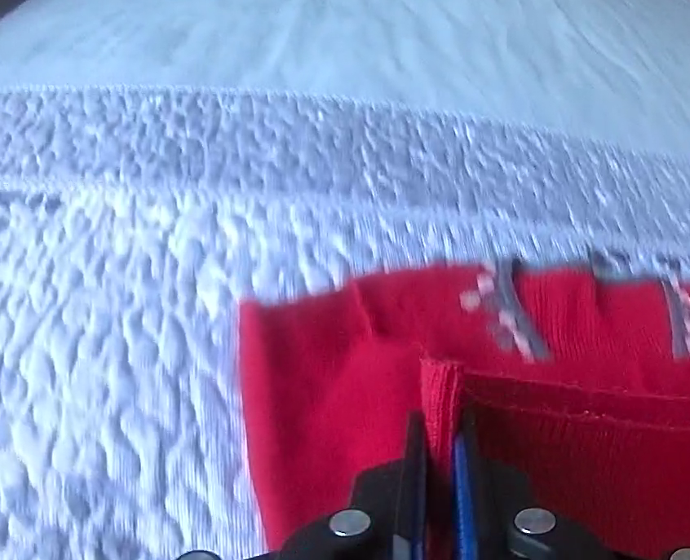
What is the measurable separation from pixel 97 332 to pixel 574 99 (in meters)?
0.566

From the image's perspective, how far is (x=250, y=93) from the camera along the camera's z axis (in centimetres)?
46.3

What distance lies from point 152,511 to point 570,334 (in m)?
0.277

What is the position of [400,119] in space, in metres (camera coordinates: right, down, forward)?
(0.049, -0.154, 0.460)

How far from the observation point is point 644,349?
1.005 feet

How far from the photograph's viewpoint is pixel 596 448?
0.432 feet

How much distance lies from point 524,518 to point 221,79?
1.649 feet

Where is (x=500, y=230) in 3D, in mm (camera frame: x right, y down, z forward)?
(121, -40, 376)

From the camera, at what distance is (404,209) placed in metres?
0.377

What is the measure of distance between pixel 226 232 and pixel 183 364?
0.346 ft

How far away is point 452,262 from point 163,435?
0.716ft

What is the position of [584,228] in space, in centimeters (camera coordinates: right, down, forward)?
(20.2, -4.6, 39.0)

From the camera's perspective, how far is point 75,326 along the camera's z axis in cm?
27.3

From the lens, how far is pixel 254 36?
55.3cm

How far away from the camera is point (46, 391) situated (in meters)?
0.244

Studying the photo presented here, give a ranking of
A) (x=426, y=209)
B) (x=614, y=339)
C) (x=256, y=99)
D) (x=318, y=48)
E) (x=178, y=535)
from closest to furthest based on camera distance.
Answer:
(x=178, y=535) → (x=614, y=339) → (x=426, y=209) → (x=256, y=99) → (x=318, y=48)

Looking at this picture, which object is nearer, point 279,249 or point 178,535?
point 178,535

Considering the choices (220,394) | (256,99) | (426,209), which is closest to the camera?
(220,394)

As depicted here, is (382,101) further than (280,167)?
Yes

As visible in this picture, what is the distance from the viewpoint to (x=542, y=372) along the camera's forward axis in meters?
0.283

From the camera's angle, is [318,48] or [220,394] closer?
[220,394]

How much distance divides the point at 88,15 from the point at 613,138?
2.350ft

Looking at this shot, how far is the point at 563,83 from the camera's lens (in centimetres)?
56.8
